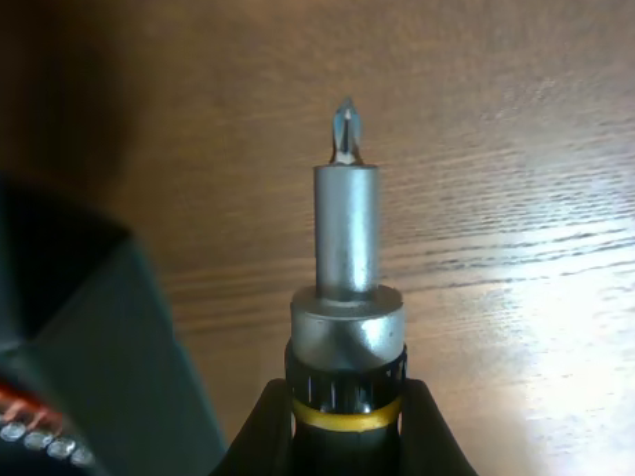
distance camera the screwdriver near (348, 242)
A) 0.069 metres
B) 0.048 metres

A

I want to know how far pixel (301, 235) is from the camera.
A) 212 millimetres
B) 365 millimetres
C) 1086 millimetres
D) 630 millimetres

A

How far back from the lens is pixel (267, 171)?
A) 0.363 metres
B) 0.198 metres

B

